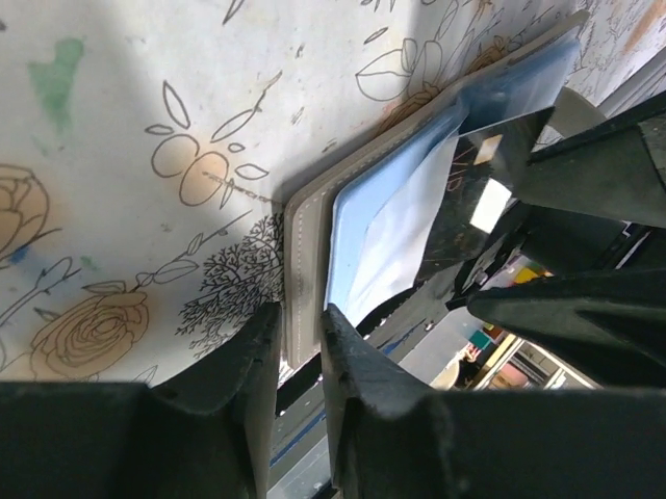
How far away does the spot at pixel (53, 301) sit from the point where this was shot? Roughly is fine. 80 mm
How far away does the spot at pixel (505, 468) sit from the point where this was shot? Roughly is fine. 31 mm
How far away does the spot at pixel (641, 95) sit from the point where this was shot? Roughly is fine. 478 mm
How far away does the spot at pixel (611, 351) sit from the point where this was shot? Roughly is fine. 144 mm
How far away does the spot at pixel (348, 116) sit from the point where this was shot? Roughly is fine. 116 mm
How far away does the spot at pixel (551, 242) sit from the point where this was shot? Roughly is fine. 359 mm
